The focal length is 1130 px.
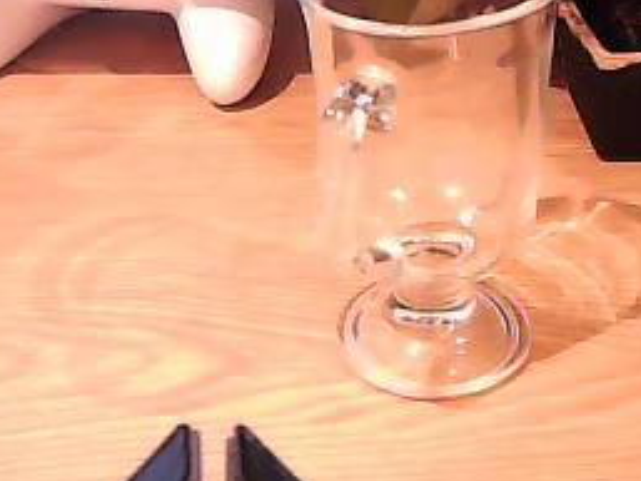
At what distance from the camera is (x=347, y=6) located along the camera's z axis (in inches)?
10.95

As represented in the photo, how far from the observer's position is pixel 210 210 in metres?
0.40

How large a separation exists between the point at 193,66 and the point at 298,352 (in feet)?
0.56

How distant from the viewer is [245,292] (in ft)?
1.18

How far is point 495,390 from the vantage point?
1.045 ft

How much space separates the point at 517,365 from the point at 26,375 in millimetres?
142

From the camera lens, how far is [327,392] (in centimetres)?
32.0

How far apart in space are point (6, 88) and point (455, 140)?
28.4cm

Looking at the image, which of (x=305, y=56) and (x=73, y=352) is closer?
(x=73, y=352)

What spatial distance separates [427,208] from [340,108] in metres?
0.03

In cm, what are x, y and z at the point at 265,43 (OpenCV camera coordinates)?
(-2.2, -8.0, 46.0)

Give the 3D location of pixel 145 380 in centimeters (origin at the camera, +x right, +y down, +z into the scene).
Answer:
(-5.1, 4.1, 32.8)

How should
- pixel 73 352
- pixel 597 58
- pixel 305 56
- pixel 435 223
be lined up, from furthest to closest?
pixel 305 56, pixel 597 58, pixel 73 352, pixel 435 223

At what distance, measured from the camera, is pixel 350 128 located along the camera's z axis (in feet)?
0.87

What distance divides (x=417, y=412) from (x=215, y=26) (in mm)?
203

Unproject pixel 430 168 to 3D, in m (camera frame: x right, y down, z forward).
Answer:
(0.025, -0.017, 0.268)

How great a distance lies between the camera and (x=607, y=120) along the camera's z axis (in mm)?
401

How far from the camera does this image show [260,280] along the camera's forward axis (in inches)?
14.33

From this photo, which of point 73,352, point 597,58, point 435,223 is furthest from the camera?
point 597,58

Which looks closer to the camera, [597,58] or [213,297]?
[213,297]

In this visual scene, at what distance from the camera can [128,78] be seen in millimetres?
489

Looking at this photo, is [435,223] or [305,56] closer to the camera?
[435,223]

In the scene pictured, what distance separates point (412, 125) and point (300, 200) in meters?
0.14
